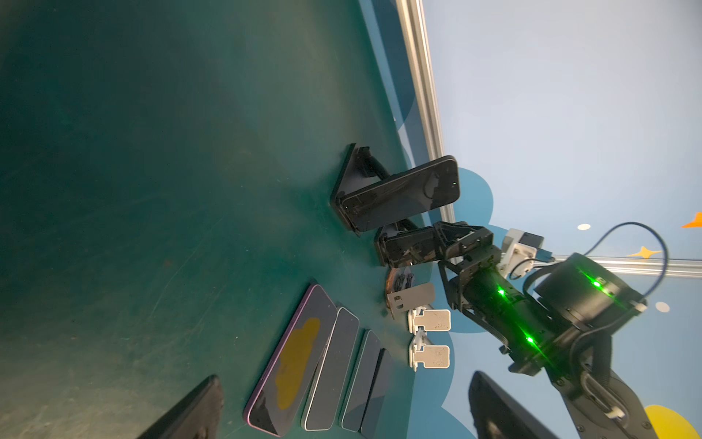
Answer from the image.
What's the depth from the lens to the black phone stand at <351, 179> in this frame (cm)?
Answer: Depth: 35.6 centimeters.
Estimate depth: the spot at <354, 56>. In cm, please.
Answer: Maybe 36.7 centimeters.
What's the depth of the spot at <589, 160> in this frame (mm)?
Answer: Roughly 482 millimeters from the viewpoint.
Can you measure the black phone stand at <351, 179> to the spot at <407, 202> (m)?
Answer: About 0.089 meters apart.
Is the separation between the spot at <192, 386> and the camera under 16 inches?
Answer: Yes
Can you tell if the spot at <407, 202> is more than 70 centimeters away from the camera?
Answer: No
